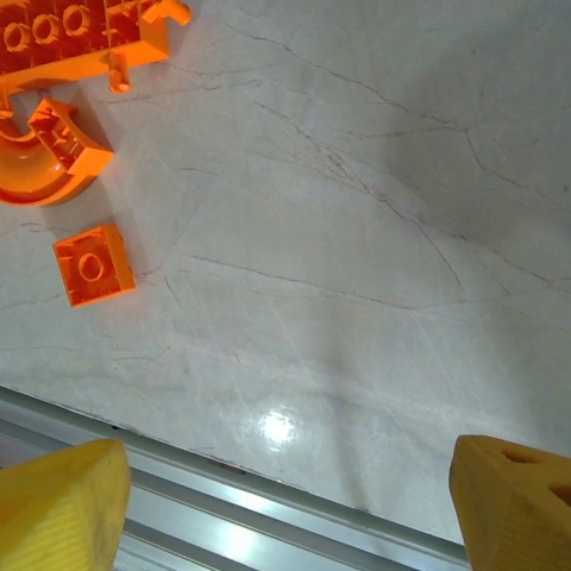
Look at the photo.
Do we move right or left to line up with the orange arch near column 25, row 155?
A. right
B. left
B
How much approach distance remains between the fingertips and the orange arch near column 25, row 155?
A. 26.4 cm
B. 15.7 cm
B
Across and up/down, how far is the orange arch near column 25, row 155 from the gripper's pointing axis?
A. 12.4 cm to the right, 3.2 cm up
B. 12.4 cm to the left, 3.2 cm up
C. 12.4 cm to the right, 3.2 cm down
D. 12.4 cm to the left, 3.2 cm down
B
